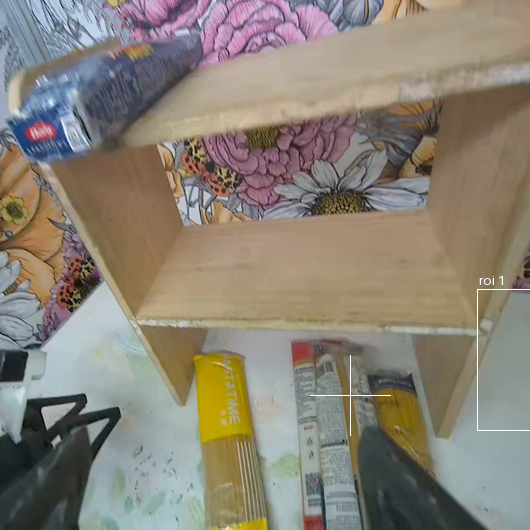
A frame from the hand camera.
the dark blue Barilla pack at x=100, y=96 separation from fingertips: 218 mm
